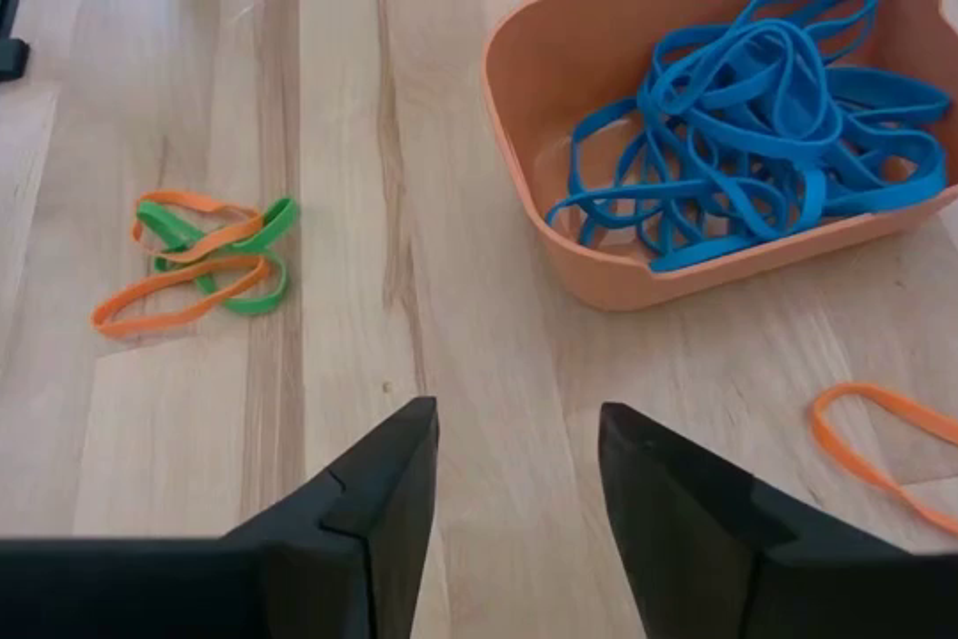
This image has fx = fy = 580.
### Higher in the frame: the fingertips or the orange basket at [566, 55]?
the orange basket at [566, 55]

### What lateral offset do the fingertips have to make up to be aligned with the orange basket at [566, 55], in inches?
1.0 in right

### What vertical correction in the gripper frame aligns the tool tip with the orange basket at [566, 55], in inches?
2.9 in up

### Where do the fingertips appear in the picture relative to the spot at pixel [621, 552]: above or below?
above

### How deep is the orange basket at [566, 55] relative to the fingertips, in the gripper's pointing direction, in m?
0.133 m

